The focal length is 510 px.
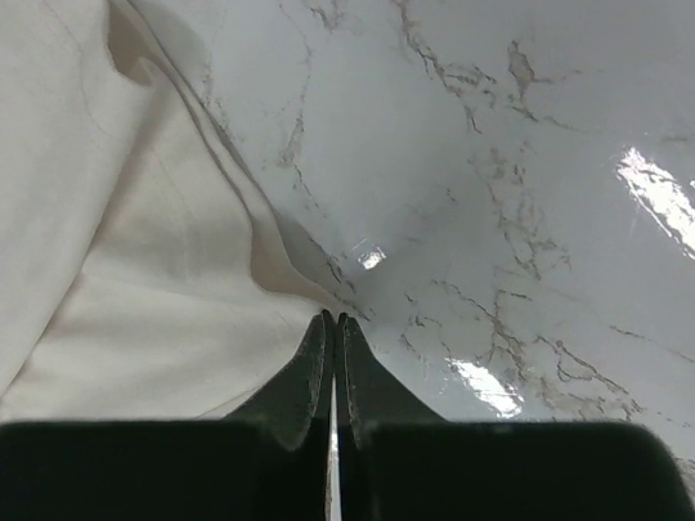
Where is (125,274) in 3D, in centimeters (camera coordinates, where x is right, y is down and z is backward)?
(-8.0, 0.5, -18.1)

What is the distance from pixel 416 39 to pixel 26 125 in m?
0.151

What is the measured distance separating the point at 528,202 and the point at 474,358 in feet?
0.159

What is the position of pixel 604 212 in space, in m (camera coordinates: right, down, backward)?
(0.064, -0.012, -0.126)

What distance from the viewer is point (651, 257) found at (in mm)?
125

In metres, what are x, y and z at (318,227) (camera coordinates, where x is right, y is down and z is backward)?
(-0.009, -0.010, -0.156)

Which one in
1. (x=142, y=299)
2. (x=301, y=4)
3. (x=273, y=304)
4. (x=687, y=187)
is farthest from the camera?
(x=142, y=299)

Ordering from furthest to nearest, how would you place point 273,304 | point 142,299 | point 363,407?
1. point 142,299
2. point 273,304
3. point 363,407

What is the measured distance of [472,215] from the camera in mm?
138

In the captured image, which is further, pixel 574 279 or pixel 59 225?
pixel 59 225

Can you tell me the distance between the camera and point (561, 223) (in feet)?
0.428

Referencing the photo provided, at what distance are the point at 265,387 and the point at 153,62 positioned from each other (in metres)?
0.116

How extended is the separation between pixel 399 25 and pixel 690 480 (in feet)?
0.478

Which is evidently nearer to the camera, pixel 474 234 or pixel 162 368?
pixel 474 234

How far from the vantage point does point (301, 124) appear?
0.486 ft

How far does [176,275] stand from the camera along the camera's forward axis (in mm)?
173

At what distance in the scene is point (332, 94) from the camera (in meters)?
0.142

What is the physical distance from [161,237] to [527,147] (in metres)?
0.120

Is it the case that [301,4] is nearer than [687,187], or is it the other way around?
[687,187]

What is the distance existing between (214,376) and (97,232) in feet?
0.219

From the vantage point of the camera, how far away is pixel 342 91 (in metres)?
0.141

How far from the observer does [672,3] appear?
0.110 metres

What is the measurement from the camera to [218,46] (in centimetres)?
15.1
